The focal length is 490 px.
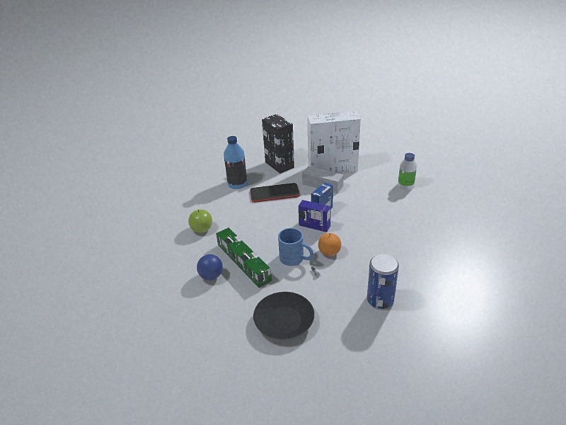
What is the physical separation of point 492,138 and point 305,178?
2.408 ft

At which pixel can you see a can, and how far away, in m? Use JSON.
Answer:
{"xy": [382, 281], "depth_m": 1.101}

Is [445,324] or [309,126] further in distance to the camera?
[309,126]

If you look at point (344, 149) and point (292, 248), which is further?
point (344, 149)

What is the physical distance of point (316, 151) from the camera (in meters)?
1.574

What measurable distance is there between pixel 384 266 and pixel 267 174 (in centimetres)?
66.7

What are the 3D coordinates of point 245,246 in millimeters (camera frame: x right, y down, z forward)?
(-98, 91, 1292)

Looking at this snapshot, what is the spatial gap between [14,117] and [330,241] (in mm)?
1593

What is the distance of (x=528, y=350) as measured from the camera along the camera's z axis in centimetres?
105.1

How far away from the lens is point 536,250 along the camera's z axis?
1296mm

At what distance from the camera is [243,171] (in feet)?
5.124

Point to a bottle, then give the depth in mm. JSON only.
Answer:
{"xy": [407, 172], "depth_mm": 1502}

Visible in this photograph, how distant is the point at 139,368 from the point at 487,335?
771 mm

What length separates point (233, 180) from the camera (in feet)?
5.147

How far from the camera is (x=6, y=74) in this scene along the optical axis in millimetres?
2522

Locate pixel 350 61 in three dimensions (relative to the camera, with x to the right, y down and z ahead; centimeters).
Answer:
(33.7, -75.0, 243.3)

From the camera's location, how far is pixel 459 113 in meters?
1.938

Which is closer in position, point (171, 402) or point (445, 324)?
point (171, 402)

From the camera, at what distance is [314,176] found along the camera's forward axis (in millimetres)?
1550

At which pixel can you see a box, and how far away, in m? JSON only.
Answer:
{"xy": [278, 143], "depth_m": 1.579}
